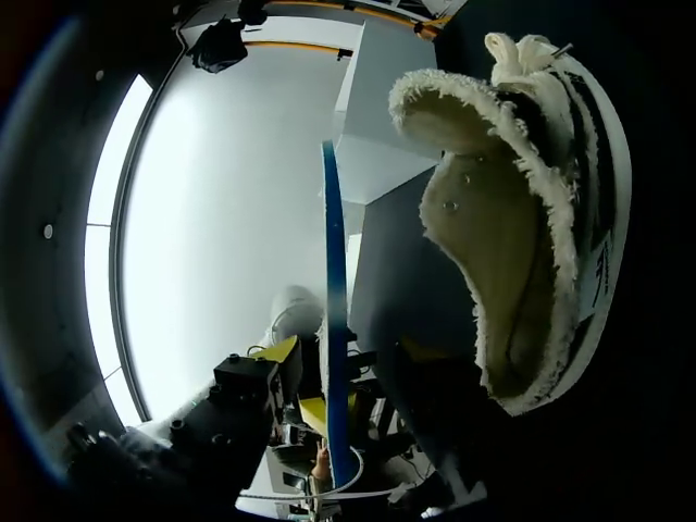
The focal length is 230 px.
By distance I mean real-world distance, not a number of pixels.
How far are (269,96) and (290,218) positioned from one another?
0.942 meters

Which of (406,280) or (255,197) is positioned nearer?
(406,280)

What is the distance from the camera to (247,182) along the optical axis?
4.433ft

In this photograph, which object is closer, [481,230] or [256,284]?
[481,230]

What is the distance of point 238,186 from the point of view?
134.5 cm

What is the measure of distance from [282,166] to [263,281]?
2.506ft

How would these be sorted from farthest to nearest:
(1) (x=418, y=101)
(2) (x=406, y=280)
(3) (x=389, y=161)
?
1. (2) (x=406, y=280)
2. (3) (x=389, y=161)
3. (1) (x=418, y=101)

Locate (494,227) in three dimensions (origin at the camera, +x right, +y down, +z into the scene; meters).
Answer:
(0.085, -0.018, 0.116)

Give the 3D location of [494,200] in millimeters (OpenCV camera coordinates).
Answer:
(84, -34, 112)

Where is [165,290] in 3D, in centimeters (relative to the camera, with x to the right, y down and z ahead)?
(-137.5, 24.2, 129.1)

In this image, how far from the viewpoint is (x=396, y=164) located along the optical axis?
1.059ft

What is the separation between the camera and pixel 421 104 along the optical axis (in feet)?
0.240

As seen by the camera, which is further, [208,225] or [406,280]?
[208,225]

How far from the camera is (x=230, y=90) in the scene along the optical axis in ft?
4.004

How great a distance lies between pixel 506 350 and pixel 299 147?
5.084 ft

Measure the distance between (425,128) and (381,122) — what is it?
0.678ft

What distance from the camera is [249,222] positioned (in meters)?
1.387

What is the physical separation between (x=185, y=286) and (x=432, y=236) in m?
1.726

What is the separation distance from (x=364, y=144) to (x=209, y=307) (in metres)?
1.568

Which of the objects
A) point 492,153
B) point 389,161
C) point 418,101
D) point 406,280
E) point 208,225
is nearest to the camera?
point 418,101

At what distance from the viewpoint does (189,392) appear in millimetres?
1339

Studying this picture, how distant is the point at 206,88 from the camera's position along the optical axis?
1.187m

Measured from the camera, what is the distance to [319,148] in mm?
1397
